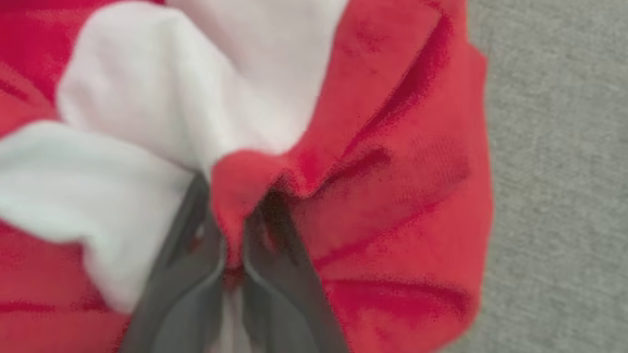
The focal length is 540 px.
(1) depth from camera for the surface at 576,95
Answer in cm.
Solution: About 14 centimeters.
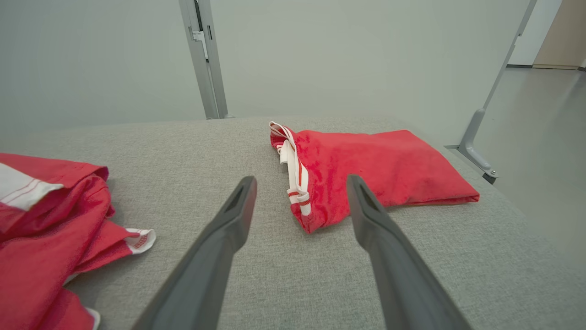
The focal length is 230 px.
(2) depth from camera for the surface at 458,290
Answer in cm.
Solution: About 17 centimeters.
